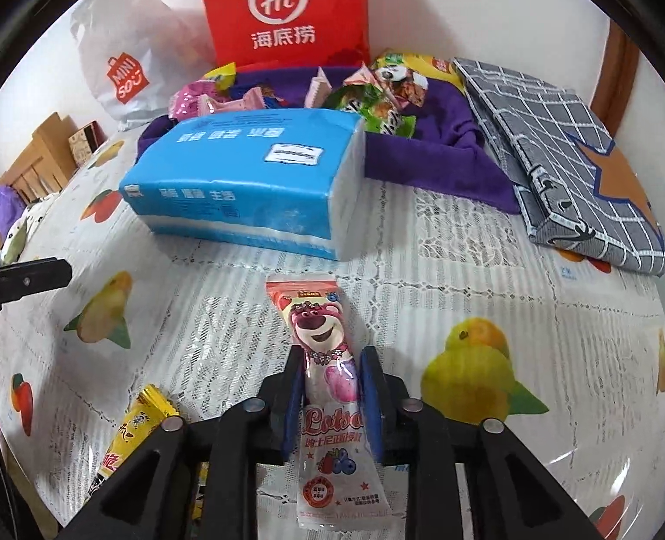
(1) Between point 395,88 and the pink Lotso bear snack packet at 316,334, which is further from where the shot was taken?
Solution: Point 395,88.
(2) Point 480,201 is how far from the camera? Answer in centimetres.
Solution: 18.1 centimeters.
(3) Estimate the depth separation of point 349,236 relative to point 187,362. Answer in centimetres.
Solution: 4.3 centimeters.
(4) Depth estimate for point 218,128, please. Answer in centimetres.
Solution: 14.5 centimeters.
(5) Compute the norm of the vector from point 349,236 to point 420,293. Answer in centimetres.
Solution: 5.6 centimeters.
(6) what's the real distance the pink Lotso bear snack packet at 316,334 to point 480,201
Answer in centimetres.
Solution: 16.0 centimeters.
